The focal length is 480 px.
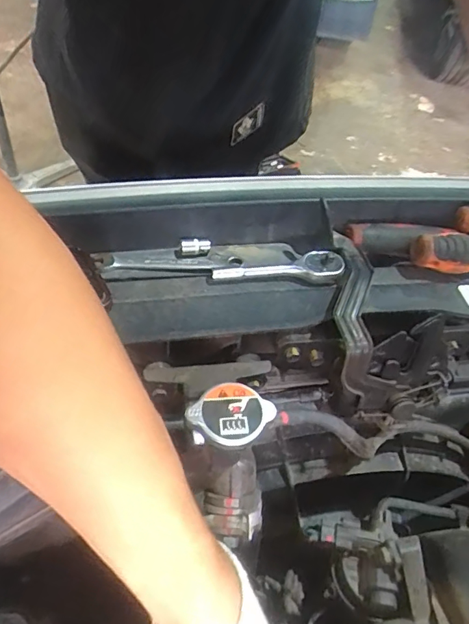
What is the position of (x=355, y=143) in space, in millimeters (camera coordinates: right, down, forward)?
(525, -734, 2100)

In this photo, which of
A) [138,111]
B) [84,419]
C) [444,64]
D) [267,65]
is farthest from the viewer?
[444,64]

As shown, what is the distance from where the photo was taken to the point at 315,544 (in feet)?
1.57

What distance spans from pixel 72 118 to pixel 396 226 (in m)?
0.46

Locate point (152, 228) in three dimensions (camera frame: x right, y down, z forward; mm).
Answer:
(-69, -70, 404)

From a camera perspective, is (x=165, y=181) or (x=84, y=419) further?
(x=165, y=181)

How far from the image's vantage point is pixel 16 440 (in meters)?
0.22

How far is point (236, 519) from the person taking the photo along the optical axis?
1.114 ft

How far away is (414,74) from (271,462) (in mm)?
2572

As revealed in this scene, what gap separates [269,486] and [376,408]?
4.63 inches

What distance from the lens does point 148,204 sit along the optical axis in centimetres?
39.6

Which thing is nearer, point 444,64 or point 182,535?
point 182,535

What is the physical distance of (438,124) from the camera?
2211 millimetres

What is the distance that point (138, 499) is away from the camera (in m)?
0.23

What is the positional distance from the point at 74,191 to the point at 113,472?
0.840 ft

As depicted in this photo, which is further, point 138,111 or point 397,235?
point 138,111

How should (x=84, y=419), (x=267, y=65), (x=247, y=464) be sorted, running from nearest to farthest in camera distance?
1. (x=84, y=419)
2. (x=247, y=464)
3. (x=267, y=65)

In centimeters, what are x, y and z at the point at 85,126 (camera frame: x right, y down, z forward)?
(-19.7, -24.5, 63.9)

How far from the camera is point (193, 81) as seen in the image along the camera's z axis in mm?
566

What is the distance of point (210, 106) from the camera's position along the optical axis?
1.936 ft

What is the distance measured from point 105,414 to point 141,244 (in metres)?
0.21

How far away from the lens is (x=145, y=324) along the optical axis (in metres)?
0.35

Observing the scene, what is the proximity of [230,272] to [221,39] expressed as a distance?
237 millimetres
